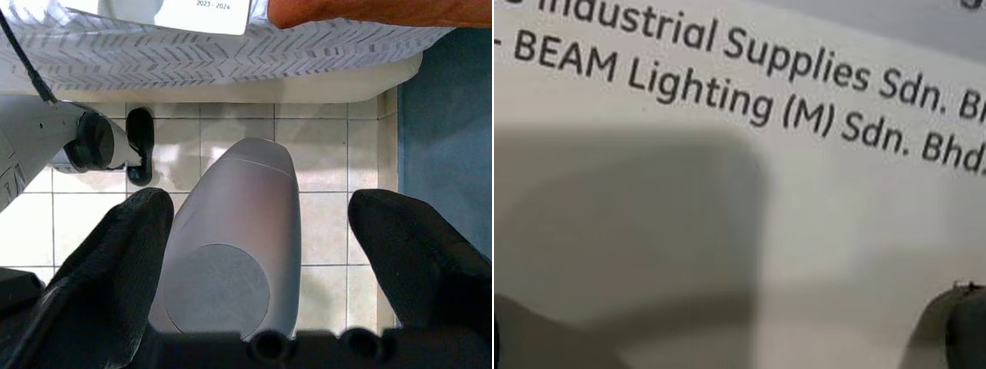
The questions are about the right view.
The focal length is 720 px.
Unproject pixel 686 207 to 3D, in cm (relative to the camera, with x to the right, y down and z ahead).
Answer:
(-0.8, 0.3, 10.0)

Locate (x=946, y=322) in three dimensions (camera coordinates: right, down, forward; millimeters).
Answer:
(29, 20, 103)

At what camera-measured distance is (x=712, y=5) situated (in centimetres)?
9.7

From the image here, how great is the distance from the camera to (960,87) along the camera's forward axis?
10.5cm

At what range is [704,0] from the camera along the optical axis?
97mm

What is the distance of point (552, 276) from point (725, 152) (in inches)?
1.18

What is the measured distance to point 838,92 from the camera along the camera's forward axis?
0.102 metres

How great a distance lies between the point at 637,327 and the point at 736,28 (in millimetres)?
44

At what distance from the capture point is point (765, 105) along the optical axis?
10.0cm

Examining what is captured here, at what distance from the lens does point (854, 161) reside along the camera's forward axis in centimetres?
10.3

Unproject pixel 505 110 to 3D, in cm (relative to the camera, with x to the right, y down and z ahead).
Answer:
(-3.1, -1.0, 9.5)

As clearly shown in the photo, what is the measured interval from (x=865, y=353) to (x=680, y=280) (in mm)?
30

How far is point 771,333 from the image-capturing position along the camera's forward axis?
105 millimetres

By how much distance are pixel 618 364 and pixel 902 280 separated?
4.4cm

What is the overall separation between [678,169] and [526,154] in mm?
21

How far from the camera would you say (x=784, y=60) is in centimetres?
10.0

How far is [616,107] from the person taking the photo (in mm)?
97

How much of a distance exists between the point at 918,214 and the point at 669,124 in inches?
1.51
